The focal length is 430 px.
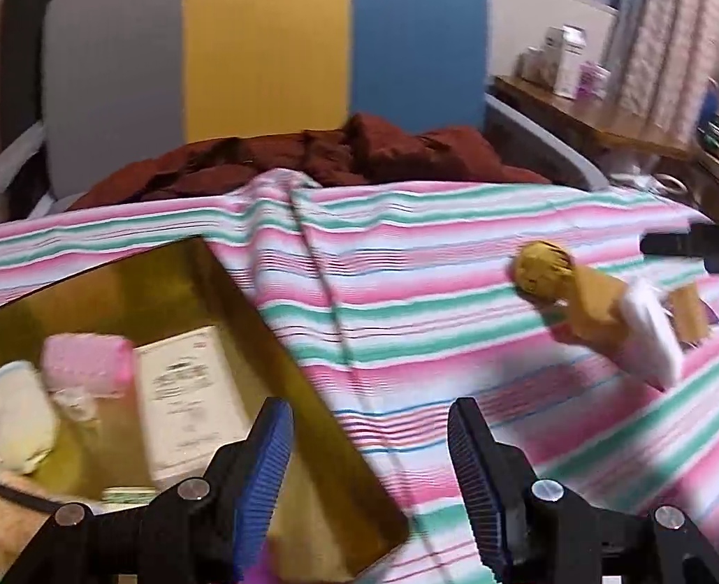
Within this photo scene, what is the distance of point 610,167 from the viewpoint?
1.075 m

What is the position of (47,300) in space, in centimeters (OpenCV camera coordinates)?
(-24.6, 0.6, 27.5)

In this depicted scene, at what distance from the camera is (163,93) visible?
83.1cm

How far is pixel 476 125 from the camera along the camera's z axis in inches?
41.22

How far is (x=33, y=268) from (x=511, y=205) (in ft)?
1.918

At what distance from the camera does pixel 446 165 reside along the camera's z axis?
59.7cm

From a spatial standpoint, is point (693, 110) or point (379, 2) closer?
point (379, 2)

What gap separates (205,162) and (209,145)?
0.030 metres

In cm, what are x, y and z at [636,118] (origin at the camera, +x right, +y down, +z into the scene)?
(98.6, -62.3, 121.2)

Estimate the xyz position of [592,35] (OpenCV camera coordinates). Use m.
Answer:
(0.889, -0.990, 1.257)

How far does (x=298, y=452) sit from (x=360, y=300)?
0.502 feet

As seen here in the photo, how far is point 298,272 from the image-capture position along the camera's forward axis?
37.9cm

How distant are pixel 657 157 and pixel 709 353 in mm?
1115

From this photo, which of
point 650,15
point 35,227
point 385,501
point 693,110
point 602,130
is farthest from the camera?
point 693,110

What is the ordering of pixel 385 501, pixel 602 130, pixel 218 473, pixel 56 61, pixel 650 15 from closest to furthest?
pixel 218 473 → pixel 385 501 → pixel 56 61 → pixel 602 130 → pixel 650 15

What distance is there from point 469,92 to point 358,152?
1.418 ft

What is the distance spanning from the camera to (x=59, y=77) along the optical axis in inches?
29.27

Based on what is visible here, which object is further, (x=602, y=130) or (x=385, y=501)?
(x=602, y=130)

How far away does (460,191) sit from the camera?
0.546 m

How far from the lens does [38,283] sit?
1.141ft

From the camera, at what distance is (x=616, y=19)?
1214 millimetres

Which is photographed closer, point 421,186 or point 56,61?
point 421,186

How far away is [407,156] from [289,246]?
0.333m
